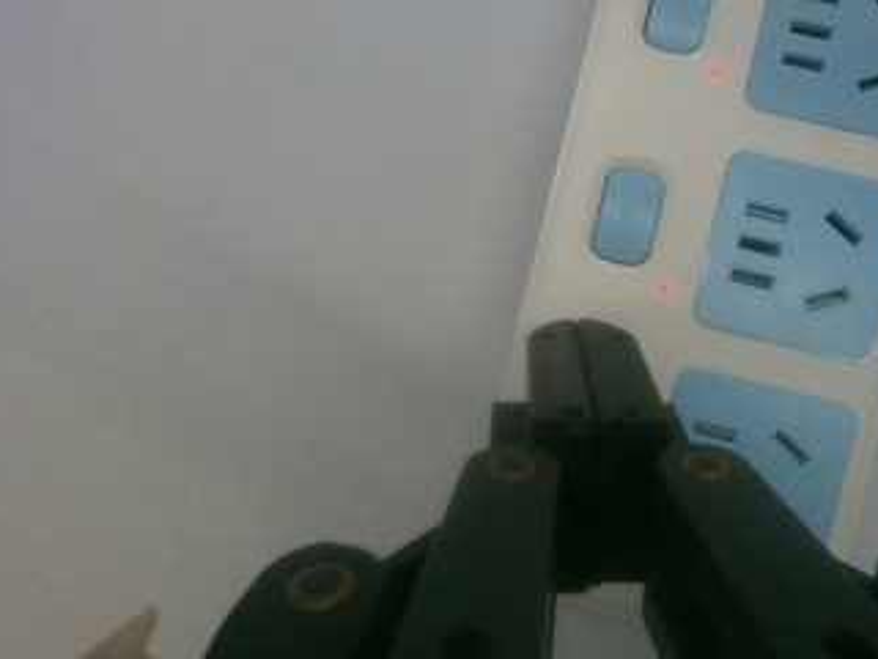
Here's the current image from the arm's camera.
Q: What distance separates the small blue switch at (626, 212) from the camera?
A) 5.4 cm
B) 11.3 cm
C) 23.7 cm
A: B)
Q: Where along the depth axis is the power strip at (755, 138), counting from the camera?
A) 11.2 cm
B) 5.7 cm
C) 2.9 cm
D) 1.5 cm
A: A)
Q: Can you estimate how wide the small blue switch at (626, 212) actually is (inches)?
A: 0.4 in
